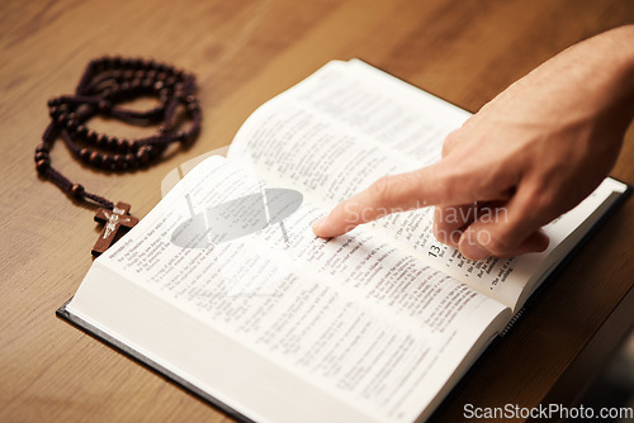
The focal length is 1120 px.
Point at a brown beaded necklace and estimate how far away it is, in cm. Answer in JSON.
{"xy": [112, 148], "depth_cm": 69.0}
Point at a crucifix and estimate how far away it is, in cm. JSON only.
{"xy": [112, 226], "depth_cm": 63.4}
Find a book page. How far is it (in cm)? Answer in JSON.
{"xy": [369, 148], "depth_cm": 66.4}
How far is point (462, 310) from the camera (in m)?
0.581
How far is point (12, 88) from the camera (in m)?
0.723
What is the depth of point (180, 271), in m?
0.598
